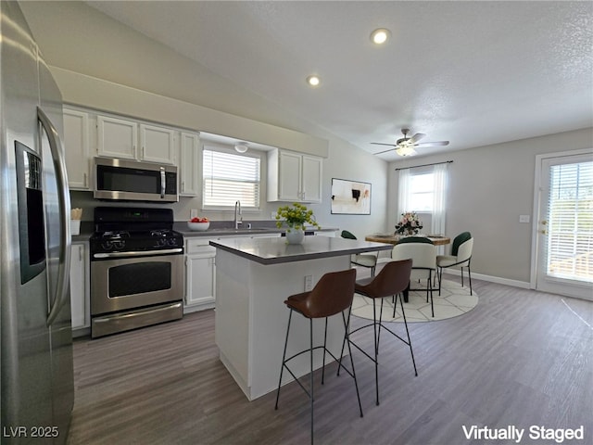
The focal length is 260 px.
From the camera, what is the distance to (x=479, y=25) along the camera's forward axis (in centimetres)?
220

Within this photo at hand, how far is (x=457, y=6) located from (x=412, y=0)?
36cm

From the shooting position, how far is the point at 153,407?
1.64m

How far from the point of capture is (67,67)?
2.78 m

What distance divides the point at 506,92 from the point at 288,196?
314cm

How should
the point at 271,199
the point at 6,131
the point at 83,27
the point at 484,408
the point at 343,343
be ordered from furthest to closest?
the point at 271,199 > the point at 83,27 > the point at 343,343 > the point at 484,408 > the point at 6,131

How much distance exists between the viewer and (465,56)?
8.39 ft

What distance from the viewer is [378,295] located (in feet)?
5.93

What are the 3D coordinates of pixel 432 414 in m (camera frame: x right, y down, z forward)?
(0.85, 1.20, 1.60)

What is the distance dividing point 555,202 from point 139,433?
582 cm

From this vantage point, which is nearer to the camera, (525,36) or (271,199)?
(525,36)

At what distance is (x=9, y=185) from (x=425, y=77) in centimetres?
359

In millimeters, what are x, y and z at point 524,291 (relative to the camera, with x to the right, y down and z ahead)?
(3706, 1120, 4156)

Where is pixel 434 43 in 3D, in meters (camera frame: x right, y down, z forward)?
(1.31, -1.71, 2.45)

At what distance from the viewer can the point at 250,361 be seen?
5.52 feet

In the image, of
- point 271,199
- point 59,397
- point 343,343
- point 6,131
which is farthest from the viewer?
point 271,199

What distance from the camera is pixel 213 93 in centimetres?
371

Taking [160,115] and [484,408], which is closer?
[484,408]

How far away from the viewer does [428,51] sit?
8.39ft

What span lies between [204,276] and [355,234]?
12.1 feet

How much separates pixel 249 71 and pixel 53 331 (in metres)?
3.53

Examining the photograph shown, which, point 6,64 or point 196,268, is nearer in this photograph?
point 6,64

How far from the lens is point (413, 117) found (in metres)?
3.95
